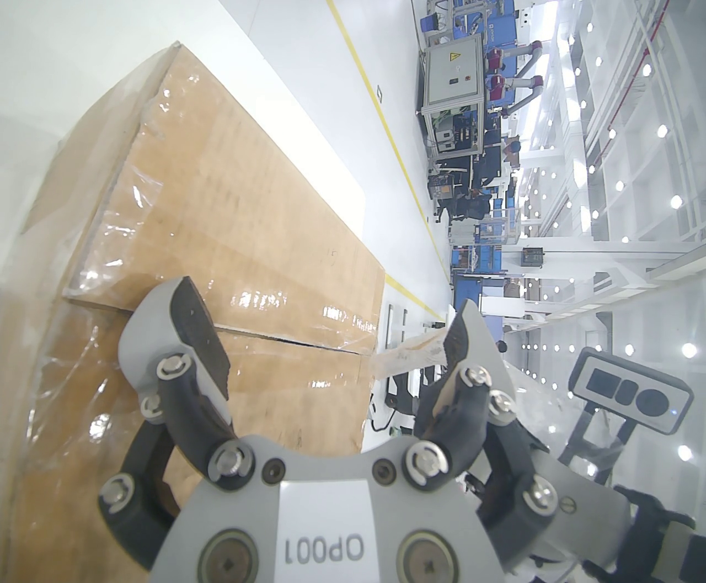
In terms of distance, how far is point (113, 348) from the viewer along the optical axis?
8.8 centimetres

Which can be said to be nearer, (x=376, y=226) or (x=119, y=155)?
(x=119, y=155)

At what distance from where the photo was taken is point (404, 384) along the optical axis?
2898mm

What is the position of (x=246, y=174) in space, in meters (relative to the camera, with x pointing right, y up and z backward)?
(-0.048, 0.061, -0.142)

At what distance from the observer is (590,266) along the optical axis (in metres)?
6.291

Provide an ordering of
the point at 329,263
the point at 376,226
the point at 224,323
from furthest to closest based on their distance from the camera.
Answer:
the point at 376,226 > the point at 329,263 > the point at 224,323

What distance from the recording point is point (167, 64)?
0.106 m

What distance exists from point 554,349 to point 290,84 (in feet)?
29.058

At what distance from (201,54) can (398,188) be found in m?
3.222

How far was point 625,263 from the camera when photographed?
19.129ft

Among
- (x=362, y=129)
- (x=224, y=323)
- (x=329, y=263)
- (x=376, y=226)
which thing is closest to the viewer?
(x=224, y=323)

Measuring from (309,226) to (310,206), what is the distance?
0.046ft

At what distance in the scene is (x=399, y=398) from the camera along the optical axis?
2945mm

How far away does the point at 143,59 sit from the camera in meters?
0.231

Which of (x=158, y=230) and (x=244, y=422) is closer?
(x=158, y=230)

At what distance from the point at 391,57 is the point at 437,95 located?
53.05 inches

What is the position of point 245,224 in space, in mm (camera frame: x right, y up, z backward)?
(-47, 33, -136)

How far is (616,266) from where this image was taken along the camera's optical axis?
5.954 metres

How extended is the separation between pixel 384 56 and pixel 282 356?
3.466 m

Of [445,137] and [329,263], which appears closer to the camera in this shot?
[329,263]

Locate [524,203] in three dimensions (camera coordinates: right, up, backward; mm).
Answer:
(5180, 2288, -7010)

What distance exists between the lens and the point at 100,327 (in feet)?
0.279
